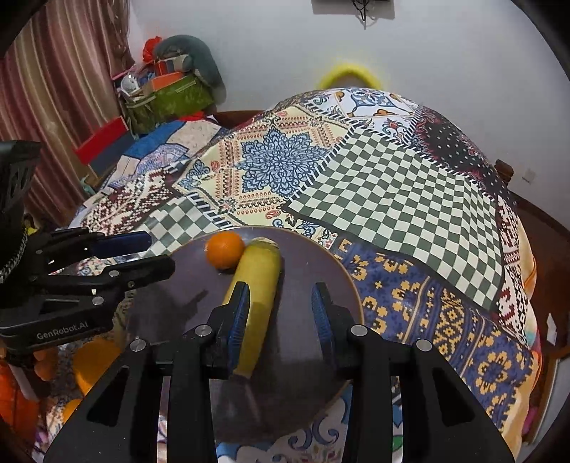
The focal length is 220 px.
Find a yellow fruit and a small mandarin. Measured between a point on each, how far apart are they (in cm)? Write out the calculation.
Yellow fruit: at (258, 269), depth ≈ 16.8 cm
Small mandarin: at (224, 248), depth ≈ 18.7 cm
Offset in the image plane ≈ 3.5 cm
Depth offset = 18.7 − 16.8 = 1.9 cm
Straight-line distance = √(offset in the image plane² + depth offset²) = √(3.5² + 1.9²) = 4.0 cm
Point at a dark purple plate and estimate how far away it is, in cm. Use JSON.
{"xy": [291, 386], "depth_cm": 12.1}
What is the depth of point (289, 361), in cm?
13.5
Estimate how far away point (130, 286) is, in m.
0.11
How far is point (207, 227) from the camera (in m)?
0.24
